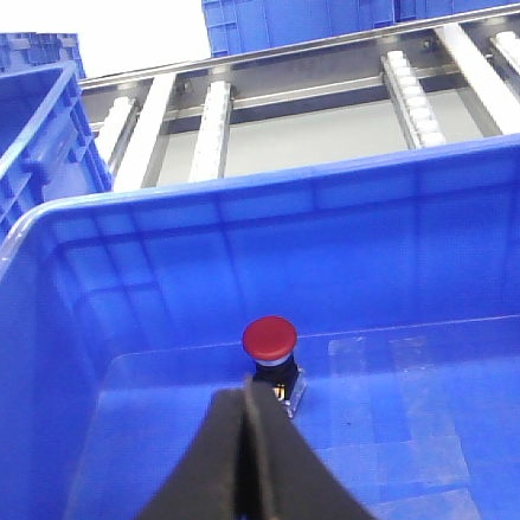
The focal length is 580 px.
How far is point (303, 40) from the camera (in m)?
1.35
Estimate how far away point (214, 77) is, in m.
1.04
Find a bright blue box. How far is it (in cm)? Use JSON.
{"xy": [441, 277], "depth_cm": 44.9}
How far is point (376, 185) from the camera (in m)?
0.40
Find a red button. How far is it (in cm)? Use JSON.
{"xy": [269, 338], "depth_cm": 40.8}
